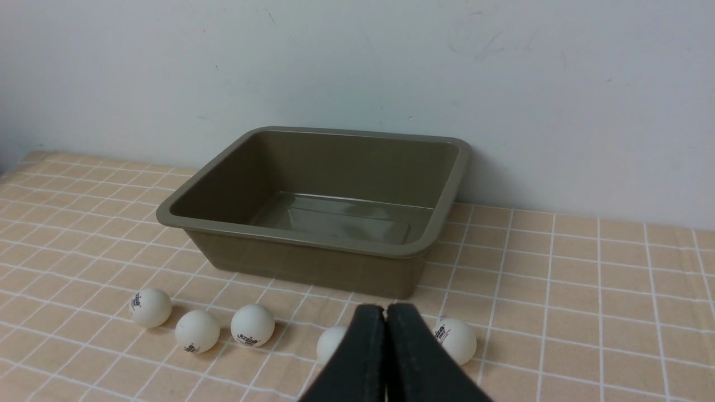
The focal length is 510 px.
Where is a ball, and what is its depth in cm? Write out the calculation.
Pixel: (149, 303)
Opposite edges: (150, 288), (150, 328)
Size in pixels = 328 - 288 = 40 px
Real size ≈ 3.9 cm
Distance from the camera = focal length · real size / size in pixels = 510 · 3.9 / 40 = 49.7 cm
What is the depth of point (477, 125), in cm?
60.0
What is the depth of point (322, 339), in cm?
44.7
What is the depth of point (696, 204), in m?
0.554
